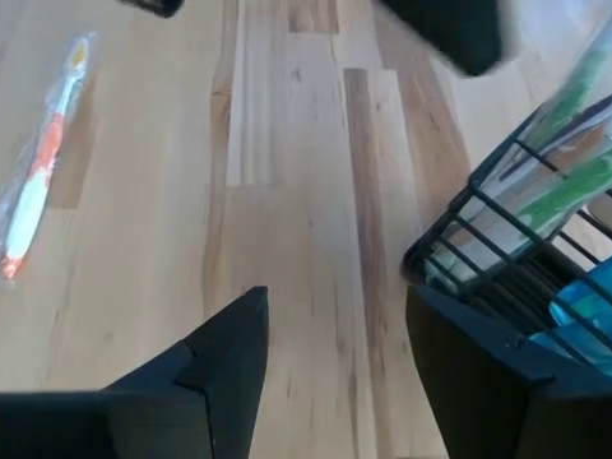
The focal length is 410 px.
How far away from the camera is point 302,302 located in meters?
0.246

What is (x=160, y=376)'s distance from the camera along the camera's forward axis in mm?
60

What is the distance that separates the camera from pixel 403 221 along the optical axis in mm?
275

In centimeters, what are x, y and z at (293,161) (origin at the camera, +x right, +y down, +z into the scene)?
(-0.9, -4.8, 28.9)

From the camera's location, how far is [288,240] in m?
0.263

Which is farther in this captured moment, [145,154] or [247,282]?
[145,154]

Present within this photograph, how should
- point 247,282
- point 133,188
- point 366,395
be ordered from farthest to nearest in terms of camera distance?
point 133,188, point 247,282, point 366,395

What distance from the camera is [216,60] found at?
32.5cm

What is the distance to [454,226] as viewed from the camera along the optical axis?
0.675ft

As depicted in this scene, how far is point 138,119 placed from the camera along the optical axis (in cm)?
29.5

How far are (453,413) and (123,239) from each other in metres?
0.228

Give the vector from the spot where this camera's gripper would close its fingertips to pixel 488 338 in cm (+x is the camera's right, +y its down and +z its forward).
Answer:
(2.3, 0.1, -3.6)

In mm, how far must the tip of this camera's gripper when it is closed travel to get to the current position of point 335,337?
137

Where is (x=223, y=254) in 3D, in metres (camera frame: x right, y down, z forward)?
(-0.051, 0.015, 0.255)

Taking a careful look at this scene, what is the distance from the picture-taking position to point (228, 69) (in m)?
0.322

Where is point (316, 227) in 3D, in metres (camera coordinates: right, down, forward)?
(0.007, -0.001, 0.268)

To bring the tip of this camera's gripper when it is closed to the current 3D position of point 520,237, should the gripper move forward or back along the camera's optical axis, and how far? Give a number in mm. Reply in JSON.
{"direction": "forward", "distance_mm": 72}

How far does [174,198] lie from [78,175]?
67 millimetres

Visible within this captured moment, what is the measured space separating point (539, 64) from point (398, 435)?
1.053 ft

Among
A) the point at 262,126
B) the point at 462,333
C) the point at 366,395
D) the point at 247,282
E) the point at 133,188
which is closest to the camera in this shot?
the point at 462,333

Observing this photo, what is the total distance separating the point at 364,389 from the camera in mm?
227

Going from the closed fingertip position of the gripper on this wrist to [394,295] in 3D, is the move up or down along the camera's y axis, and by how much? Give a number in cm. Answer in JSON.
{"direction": "down", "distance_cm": 2.2}

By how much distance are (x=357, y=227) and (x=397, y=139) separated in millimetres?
81

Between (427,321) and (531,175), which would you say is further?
(531,175)

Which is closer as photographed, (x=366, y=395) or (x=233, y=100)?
(x=366, y=395)

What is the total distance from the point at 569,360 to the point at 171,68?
327 millimetres

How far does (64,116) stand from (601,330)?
341mm
